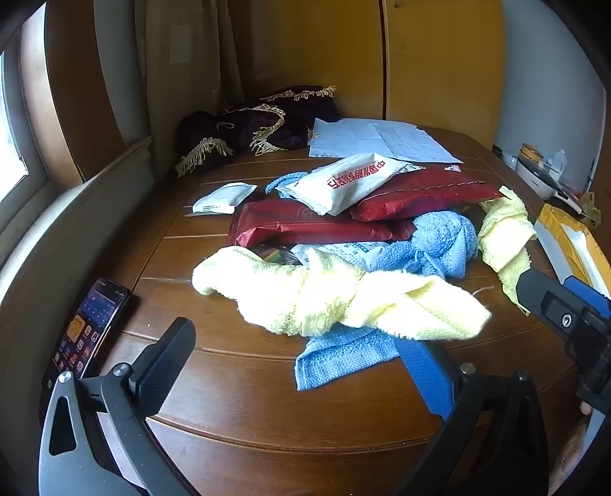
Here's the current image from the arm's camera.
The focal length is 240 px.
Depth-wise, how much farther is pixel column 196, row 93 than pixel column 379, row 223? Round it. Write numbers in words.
eighteen centimetres
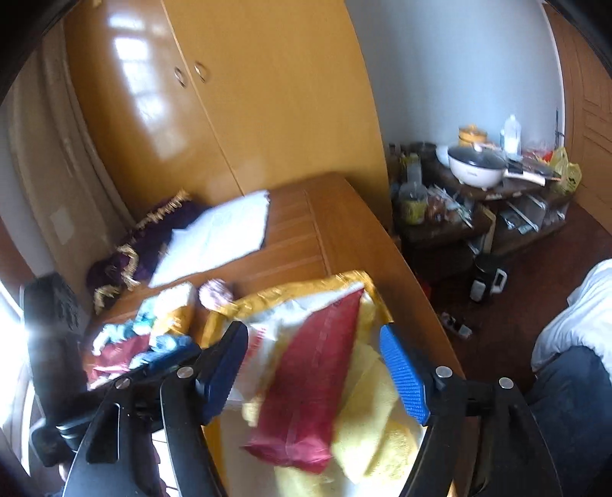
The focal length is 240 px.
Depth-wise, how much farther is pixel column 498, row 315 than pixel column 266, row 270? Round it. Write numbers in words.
forty-nine centimetres
